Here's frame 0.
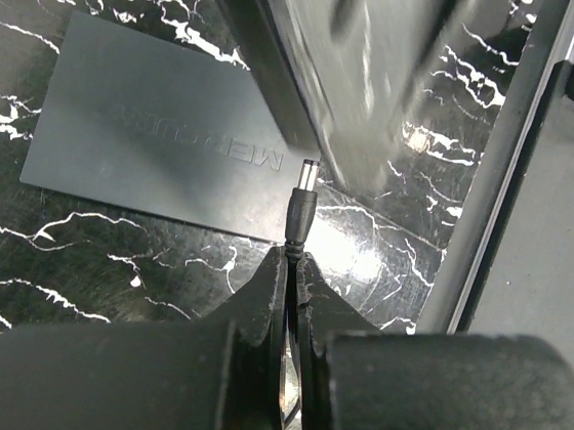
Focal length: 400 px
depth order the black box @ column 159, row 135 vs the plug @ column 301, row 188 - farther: The black box
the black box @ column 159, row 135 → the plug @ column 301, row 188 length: 13.5 centimeters
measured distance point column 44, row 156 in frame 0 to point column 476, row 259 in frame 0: 30.9 centimeters
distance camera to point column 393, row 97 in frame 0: 8.6 centimeters
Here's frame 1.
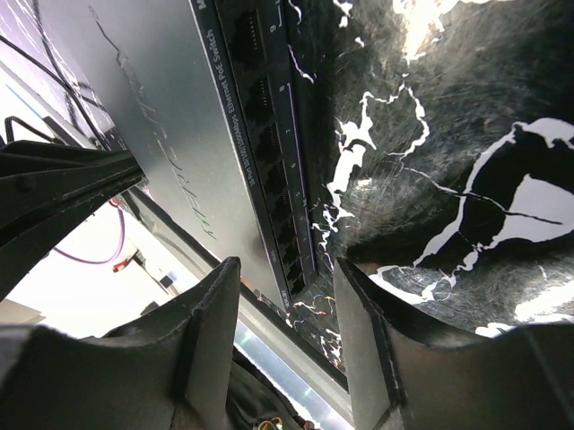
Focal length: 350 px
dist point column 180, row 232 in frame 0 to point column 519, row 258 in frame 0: 27.1 centimeters
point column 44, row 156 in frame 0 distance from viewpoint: 21.5 centimeters
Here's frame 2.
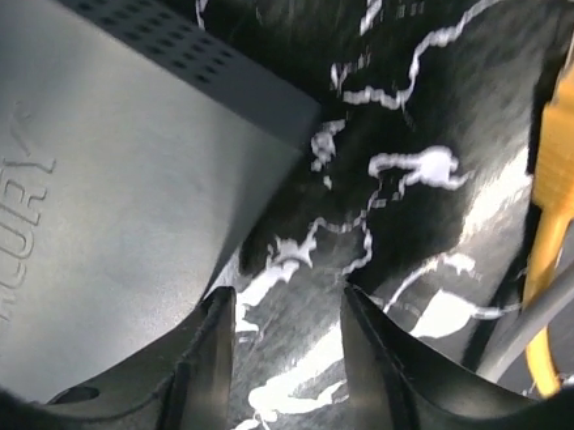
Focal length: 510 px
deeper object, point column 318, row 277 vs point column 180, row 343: Point column 318, row 277
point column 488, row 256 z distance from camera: 13.2 centimeters
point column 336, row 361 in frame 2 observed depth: 16.7 centimeters
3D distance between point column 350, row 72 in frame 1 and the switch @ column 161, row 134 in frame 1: 7.7 centimeters
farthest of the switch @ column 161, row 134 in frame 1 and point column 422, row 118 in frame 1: The switch @ column 161, row 134 in frame 1
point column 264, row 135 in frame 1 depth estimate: 10.1 centimeters
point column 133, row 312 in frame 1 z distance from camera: 264.2 centimeters
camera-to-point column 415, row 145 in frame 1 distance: 8.5 centimeters
